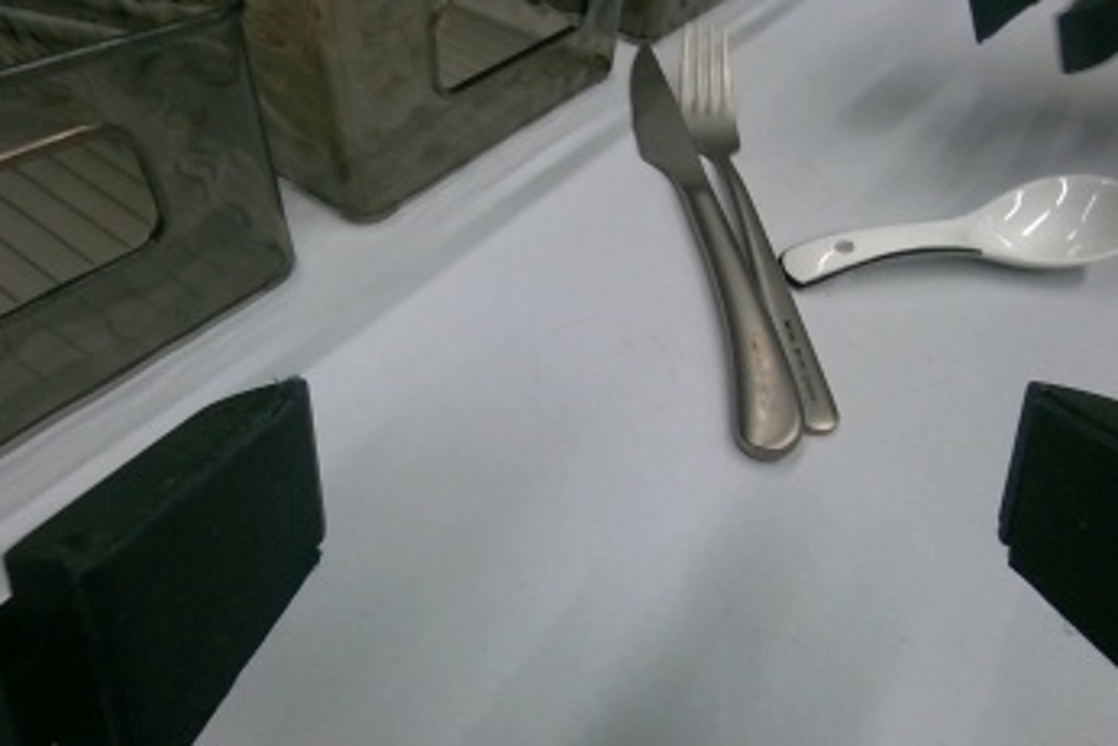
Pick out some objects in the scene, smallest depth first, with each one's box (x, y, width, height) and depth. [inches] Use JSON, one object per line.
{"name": "silver knife", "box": [630, 45, 171, 414], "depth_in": 7.5}
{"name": "silver fork", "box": [679, 23, 161, 410], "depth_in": 11.9}

